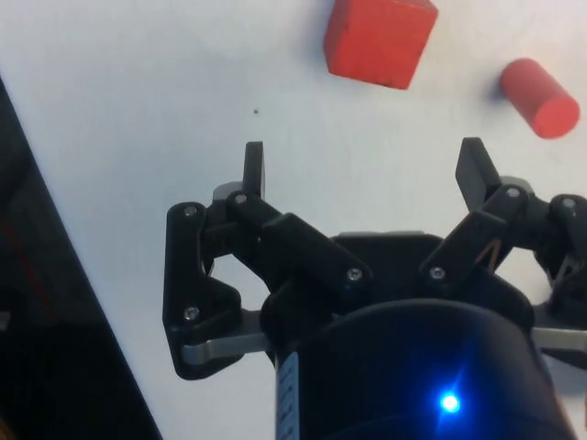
what depth is the point at (211, 105) at
Options: 15 in | 42 in | 25 in | 68 in
15 in

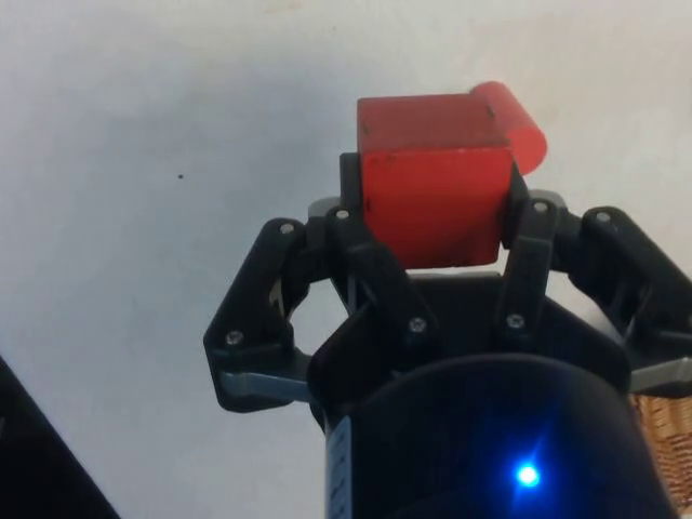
what depth is the point at (651, 72) at
Options: 7 in | 30 in | 60 in | 15 in
15 in

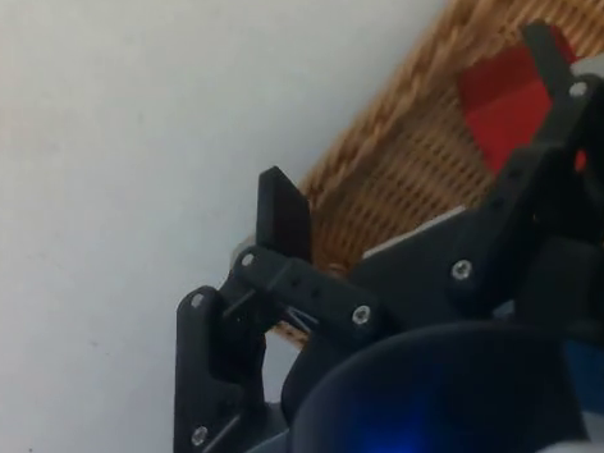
what depth is the point at (123, 103) at
Options: 9 in | 16 in | 6 in | 26 in
16 in

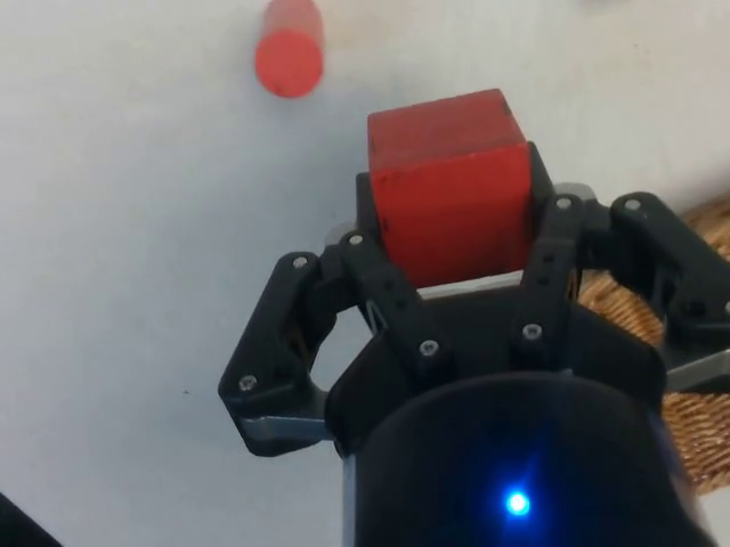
what depth is the point at (703, 45) at
Options: 29 in | 14 in | 20 in | 10 in
14 in

